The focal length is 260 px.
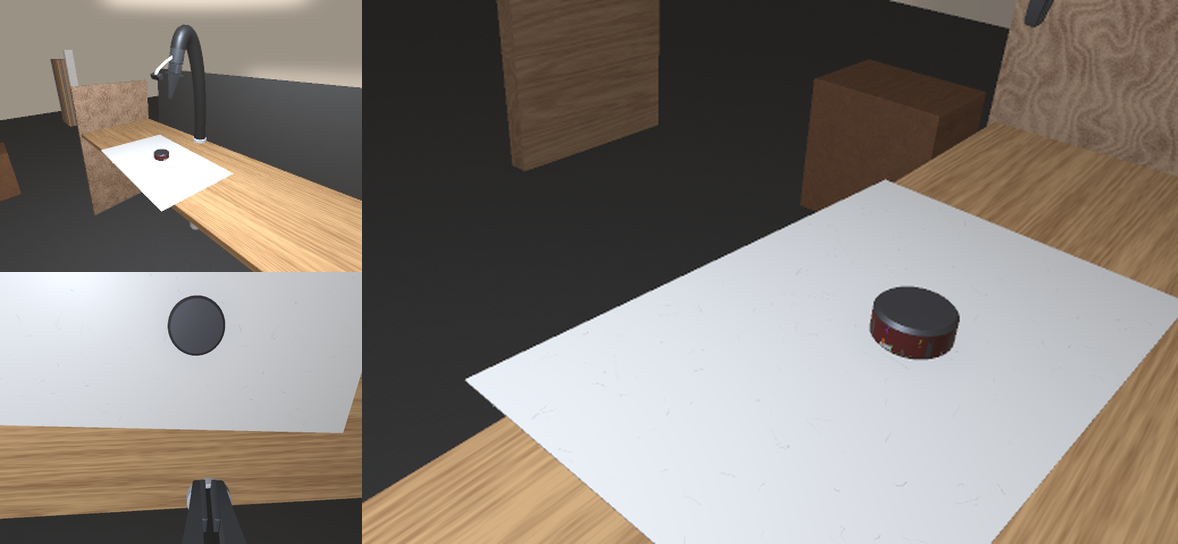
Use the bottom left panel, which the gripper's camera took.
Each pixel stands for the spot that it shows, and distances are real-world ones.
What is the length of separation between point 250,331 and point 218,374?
8.4 centimetres

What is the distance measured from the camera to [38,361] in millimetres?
424

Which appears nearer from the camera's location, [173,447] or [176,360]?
[176,360]

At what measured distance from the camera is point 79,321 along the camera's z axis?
1.324ft

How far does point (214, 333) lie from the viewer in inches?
15.01

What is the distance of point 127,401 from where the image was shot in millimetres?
455

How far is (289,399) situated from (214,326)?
19.7cm

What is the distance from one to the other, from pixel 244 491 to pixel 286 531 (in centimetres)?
22.6

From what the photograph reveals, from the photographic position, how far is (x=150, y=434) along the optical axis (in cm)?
48.2

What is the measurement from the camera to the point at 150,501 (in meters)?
0.539

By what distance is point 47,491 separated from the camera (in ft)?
1.713

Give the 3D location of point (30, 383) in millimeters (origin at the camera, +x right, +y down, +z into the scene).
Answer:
(-249, -41, 438)

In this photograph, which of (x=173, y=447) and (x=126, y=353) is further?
(x=173, y=447)

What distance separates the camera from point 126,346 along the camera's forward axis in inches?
16.52

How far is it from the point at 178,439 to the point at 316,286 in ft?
1.104

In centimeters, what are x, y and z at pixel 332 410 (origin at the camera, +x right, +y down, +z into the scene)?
(27.9, 0.5, 47.4)

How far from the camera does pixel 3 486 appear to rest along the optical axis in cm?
51.4

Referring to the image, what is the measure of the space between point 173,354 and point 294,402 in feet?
0.768

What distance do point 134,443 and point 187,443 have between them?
0.325ft

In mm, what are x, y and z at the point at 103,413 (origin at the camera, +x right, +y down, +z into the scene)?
(-137, 9, 462)
